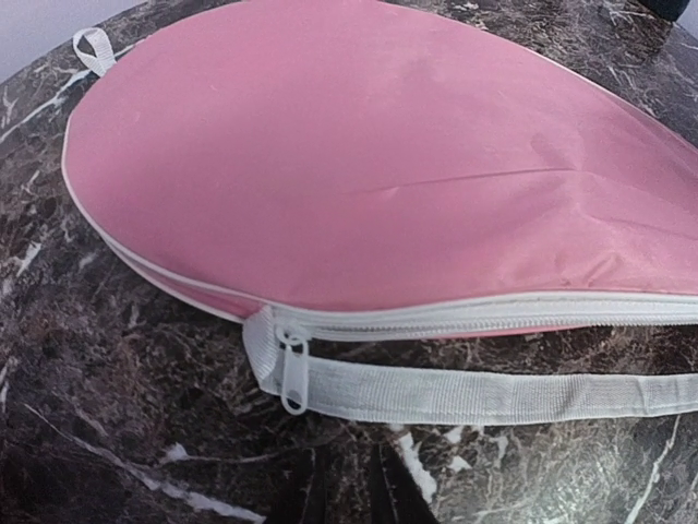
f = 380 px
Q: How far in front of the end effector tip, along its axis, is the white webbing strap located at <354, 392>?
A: about 0.032m
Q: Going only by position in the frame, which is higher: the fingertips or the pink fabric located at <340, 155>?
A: the pink fabric located at <340, 155>
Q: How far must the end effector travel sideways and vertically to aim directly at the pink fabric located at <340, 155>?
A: 0.003m left, 0.066m up
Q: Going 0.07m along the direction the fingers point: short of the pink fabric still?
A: yes
